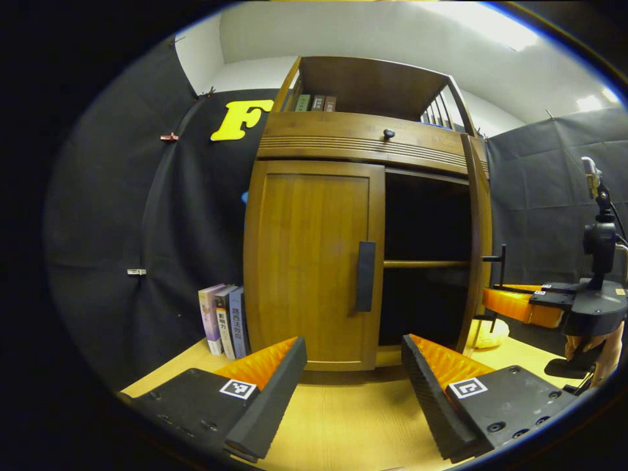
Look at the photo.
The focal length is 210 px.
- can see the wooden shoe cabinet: yes
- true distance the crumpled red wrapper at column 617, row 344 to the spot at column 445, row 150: no crumpled red wrapper in view
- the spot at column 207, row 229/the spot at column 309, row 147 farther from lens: the spot at column 207, row 229
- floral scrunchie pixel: can't see any floral scrunchie
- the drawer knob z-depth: 39.5 cm
